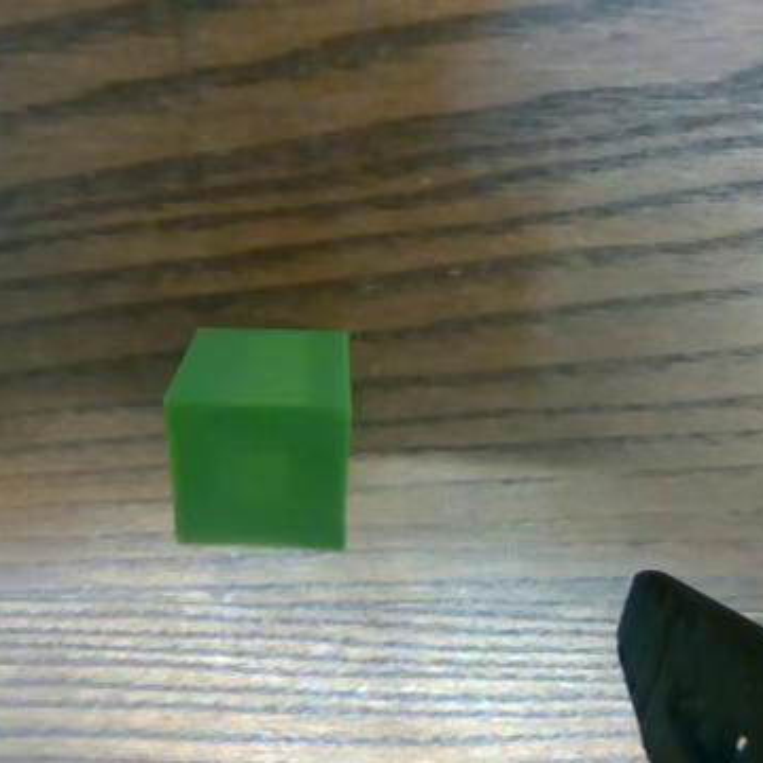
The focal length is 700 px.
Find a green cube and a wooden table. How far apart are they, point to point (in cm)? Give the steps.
Green cube: at (259, 437), depth ≈ 9.7 cm
Wooden table: at (681, 253), depth ≈ 10.8 cm
Offset in the image plane ≈ 7.1 cm
Depth offset = 10.8 - 9.7 = 1.1 cm
Straight-line distance = √(offset in the image plane² + depth offset²) = √(7.1² + 1.1²) = 7.2 cm
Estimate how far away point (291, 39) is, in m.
0.10
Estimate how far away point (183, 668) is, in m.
0.15
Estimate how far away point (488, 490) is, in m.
0.13
